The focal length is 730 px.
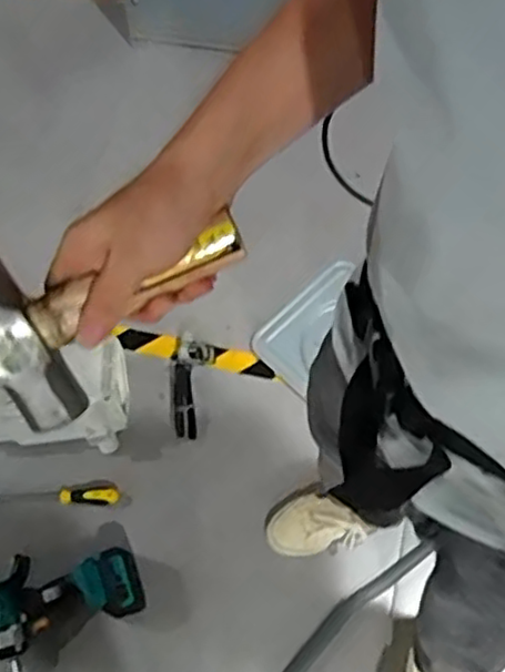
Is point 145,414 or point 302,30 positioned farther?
point 145,414

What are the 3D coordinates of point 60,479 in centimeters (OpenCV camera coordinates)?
(-34.8, 26.7, 134.6)

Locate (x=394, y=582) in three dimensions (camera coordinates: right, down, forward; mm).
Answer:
(252, 438, 1251)

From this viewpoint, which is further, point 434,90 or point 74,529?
point 74,529

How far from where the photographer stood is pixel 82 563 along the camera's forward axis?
1238 millimetres

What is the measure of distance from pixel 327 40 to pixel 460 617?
0.524 metres

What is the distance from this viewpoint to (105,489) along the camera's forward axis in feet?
4.368

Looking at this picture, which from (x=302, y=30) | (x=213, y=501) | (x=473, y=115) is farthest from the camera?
(x=213, y=501)

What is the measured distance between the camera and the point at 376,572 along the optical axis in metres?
1.270

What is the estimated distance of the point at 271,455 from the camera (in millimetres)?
1380

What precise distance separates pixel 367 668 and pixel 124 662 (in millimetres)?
415

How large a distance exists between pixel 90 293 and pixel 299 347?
3.379ft

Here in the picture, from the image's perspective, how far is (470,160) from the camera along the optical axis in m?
0.264

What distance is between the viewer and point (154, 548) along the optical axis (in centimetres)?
130.1

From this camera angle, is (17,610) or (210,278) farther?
(17,610)

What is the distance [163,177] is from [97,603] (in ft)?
3.360

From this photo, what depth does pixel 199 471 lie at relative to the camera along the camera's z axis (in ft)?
4.445

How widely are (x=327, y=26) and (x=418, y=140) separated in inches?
6.22

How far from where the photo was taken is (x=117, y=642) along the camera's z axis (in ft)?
4.040

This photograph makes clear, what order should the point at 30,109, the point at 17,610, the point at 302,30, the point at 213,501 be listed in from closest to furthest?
1. the point at 302,30
2. the point at 17,610
3. the point at 213,501
4. the point at 30,109

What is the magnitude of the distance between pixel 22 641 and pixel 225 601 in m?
0.340

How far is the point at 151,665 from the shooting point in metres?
1.217

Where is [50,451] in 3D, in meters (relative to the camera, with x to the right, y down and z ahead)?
(-0.368, 0.217, 1.357)
